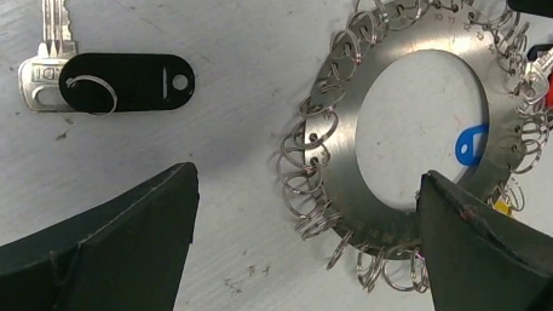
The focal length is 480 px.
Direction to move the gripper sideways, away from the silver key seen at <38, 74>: right.
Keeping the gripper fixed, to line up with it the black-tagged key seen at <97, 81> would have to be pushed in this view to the right.
